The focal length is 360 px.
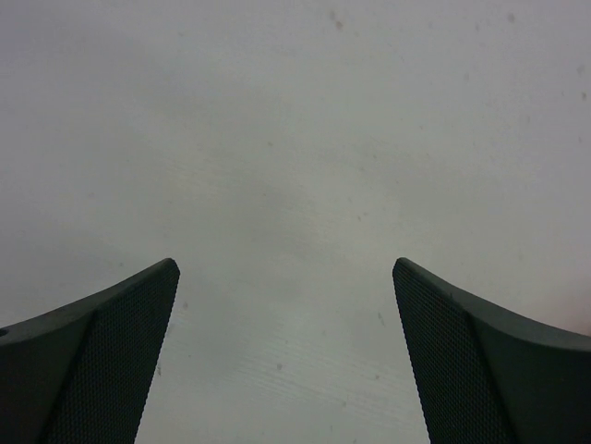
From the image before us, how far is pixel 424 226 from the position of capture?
32.7 centimetres

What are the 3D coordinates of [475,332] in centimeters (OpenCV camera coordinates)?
(4.0, 2.5, 8.3)

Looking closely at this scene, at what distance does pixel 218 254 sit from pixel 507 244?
0.873 ft

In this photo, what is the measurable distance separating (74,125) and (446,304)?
1.048 feet

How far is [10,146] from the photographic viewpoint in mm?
288

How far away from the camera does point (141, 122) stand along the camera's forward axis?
303mm

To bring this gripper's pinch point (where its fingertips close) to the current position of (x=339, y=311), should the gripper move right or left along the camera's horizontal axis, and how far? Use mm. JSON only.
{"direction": "right", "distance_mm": 41}

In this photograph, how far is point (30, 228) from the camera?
0.285m

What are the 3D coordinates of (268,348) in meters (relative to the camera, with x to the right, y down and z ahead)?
(-0.028, 0.103, 0.300)

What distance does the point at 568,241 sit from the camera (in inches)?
13.60

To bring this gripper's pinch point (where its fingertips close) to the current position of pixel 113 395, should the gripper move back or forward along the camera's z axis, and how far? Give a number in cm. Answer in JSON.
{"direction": "back", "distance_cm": 5.0}

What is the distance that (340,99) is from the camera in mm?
328

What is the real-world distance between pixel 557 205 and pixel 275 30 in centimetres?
31.6

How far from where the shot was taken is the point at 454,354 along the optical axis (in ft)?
0.308

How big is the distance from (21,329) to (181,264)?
22.1cm

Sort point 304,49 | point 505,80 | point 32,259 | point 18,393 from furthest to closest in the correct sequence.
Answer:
point 505,80
point 304,49
point 32,259
point 18,393

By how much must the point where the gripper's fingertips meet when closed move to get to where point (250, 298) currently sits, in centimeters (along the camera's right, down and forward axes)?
(-3.4, 3.7, 15.4)

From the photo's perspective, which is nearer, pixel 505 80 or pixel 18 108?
pixel 18 108

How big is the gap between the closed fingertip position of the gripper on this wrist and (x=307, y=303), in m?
0.166

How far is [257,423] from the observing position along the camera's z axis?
0.294 metres

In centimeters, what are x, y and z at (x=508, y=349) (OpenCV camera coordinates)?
(4.0, 2.4, 7.0)

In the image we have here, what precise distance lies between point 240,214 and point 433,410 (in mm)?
228

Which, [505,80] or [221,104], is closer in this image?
[221,104]

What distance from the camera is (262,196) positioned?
311mm

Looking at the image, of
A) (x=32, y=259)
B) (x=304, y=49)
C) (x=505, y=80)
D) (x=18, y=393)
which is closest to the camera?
(x=18, y=393)

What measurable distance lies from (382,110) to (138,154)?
0.718 ft
